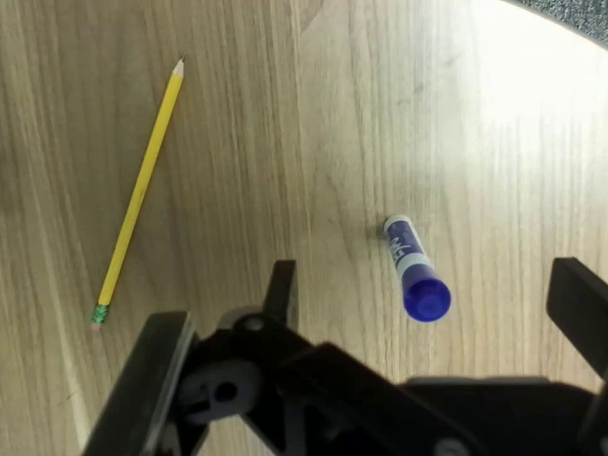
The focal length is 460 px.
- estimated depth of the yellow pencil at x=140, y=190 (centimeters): 30.9
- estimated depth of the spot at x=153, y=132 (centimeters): 30.0
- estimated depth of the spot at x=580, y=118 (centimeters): 27.1
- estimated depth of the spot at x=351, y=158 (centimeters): 29.5
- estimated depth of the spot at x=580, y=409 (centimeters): 8.4
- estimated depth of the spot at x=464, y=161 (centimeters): 28.7
